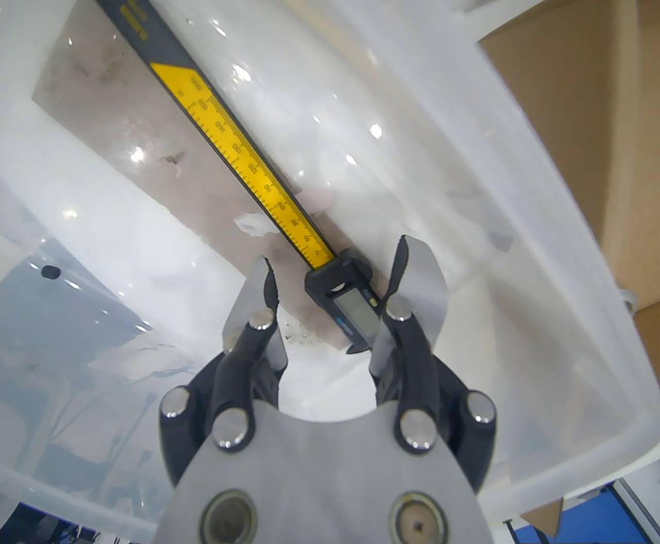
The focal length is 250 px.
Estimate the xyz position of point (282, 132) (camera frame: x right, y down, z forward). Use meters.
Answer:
(-0.020, -0.057, 0.108)

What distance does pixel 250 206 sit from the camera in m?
0.122

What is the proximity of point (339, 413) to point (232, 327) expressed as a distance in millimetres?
176

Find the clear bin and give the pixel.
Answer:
(541,289)

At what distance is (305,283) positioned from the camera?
0.123 metres

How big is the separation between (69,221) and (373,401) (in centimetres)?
24.1

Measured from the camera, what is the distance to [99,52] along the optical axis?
0.090 m

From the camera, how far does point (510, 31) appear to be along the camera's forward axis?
0.222 feet

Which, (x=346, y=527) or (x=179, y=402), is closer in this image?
(x=346, y=527)

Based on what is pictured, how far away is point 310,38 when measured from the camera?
9.2 cm

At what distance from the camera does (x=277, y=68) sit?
9.7 cm

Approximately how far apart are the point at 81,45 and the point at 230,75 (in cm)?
6.4

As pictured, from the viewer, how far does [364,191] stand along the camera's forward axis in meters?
0.122

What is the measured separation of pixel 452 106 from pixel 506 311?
12.0 cm

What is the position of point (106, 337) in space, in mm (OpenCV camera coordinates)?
(-140, 48, 148)

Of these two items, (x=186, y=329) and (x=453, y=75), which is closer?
(x=453, y=75)

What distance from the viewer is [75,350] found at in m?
0.132

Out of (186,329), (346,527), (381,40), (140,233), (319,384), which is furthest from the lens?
(319,384)
